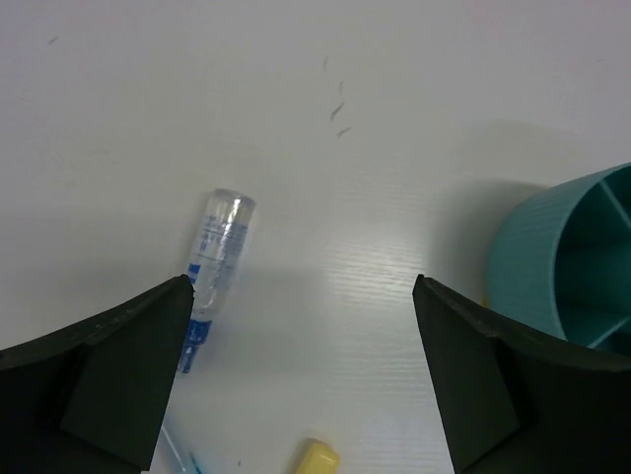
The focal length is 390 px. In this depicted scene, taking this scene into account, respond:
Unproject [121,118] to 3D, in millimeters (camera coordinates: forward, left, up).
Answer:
(291, 150, 90)

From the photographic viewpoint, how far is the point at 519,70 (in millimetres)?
326

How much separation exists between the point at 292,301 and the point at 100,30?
256mm

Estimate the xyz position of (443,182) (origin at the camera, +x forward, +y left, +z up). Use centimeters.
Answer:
(31.1, -10.0, 4.4)

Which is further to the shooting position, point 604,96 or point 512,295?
point 604,96

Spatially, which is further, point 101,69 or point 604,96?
point 604,96

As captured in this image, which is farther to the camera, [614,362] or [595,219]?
[595,219]

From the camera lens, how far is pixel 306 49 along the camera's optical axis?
1.015 ft

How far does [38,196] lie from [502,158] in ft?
1.18

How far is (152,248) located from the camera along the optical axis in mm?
286

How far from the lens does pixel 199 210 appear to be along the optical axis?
11.48 inches

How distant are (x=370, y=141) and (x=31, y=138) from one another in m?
0.26

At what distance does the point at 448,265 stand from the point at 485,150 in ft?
0.33

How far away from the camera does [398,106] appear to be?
1.027ft

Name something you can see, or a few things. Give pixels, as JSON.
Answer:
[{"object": "clear-and-blue stick", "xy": [218, 257]}]

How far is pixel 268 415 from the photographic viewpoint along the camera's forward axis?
11.15 inches

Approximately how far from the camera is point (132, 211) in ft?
0.94

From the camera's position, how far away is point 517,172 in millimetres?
318
